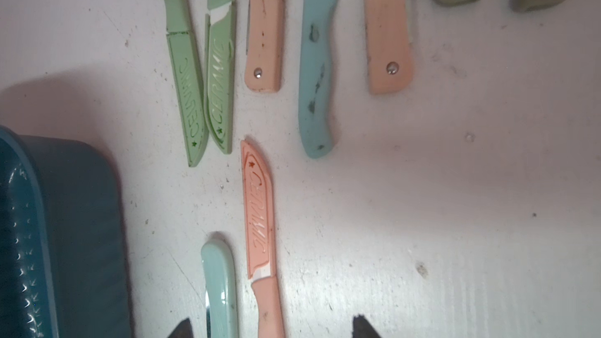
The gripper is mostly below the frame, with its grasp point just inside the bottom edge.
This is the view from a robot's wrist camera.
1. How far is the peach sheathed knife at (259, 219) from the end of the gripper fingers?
Approximately 0.095 m
